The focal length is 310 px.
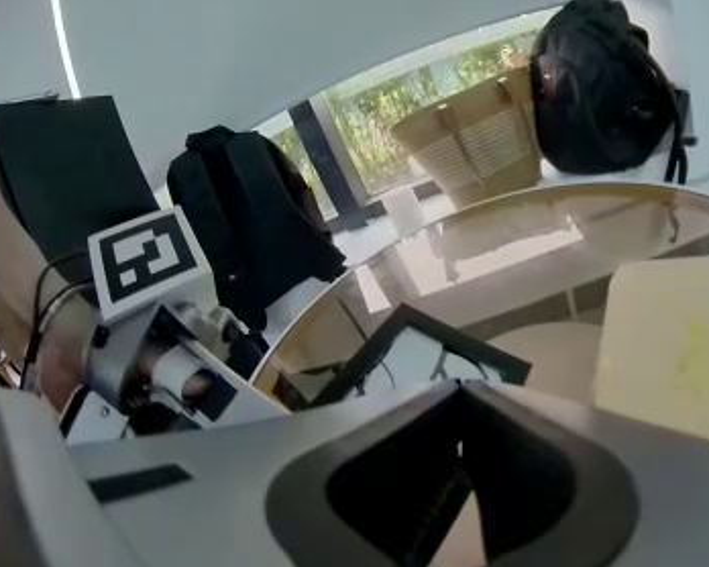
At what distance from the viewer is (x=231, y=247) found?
2.243 feet

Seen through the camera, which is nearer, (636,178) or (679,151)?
(679,151)

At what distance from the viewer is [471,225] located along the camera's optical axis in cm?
48.1

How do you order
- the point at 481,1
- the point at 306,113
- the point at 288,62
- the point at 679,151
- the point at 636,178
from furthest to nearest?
1. the point at 306,113
2. the point at 288,62
3. the point at 481,1
4. the point at 636,178
5. the point at 679,151

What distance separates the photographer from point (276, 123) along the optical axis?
87.8 centimetres

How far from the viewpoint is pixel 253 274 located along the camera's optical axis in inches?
28.32

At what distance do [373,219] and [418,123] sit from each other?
0.389 m

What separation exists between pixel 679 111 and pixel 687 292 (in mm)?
512

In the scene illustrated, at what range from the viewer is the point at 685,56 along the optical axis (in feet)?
0.840

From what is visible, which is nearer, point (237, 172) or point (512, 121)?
point (512, 121)

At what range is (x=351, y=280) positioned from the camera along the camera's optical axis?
0.505 m

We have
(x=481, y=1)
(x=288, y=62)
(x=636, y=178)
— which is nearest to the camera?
(x=636, y=178)

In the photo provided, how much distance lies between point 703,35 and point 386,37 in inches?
29.25

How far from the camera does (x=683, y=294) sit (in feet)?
0.369

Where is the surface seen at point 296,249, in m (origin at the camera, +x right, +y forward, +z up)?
(-0.121, 0.661, 0.067)

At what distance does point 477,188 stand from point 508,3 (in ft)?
1.565

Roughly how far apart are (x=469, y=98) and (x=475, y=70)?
1.064 feet

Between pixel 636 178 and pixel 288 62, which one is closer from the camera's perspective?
pixel 636 178

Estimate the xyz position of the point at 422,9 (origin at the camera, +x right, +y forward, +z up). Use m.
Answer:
(0.111, 0.541, 0.639)

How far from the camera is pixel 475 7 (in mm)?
501

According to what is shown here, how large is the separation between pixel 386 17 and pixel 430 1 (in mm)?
116

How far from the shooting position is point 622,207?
0.297 m

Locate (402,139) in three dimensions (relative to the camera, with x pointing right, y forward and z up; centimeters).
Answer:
(9.1, 61.9, 31.0)
